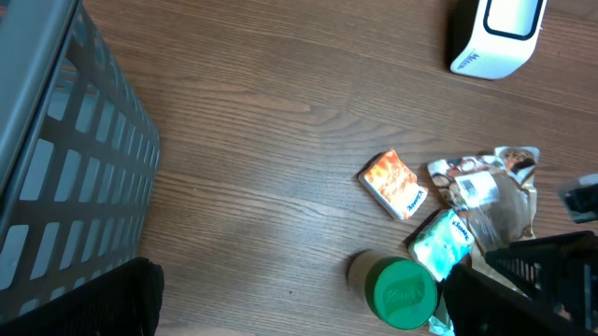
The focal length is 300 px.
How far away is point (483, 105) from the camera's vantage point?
0.433m

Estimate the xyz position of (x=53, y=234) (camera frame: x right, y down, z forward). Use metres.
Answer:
(-0.119, 0.032, 0.145)

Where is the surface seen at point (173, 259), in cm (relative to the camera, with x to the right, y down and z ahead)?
(-14.6, 10.4, 34.7)

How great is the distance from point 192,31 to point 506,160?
44.3 centimetres

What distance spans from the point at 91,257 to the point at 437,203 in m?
0.379

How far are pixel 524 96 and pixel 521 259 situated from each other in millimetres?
262

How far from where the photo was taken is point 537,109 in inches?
17.53

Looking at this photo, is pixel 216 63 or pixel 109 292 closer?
pixel 109 292

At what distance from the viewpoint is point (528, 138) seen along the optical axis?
1.430 ft

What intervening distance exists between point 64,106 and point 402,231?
36.4cm

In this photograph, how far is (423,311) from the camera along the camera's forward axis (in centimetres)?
29.2

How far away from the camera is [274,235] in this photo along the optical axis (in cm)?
36.6

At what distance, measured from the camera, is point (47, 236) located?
5.50 inches

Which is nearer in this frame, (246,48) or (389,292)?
(389,292)

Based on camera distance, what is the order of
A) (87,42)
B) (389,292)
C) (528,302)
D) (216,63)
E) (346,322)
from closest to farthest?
(528,302) → (87,42) → (389,292) → (346,322) → (216,63)

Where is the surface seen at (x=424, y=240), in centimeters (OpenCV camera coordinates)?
(14.9, 8.5, 36.2)

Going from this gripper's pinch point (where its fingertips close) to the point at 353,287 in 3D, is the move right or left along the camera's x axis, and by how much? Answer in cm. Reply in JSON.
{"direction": "right", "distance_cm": 6.2}

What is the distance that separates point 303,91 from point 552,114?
1.236ft

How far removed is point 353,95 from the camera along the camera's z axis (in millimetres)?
408

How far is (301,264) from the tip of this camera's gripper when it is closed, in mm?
282

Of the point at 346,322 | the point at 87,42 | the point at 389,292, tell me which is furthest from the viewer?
the point at 346,322

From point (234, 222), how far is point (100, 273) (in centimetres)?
16.3

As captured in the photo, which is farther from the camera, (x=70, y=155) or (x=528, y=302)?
(x=70, y=155)

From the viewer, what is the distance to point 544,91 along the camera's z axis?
1.481 ft

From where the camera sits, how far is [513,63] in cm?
39.5

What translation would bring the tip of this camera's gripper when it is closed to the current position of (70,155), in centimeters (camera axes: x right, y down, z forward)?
(-11.4, -4.0, 5.5)

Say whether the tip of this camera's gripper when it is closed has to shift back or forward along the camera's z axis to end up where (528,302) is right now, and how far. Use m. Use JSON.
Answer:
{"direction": "back", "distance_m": 0.027}
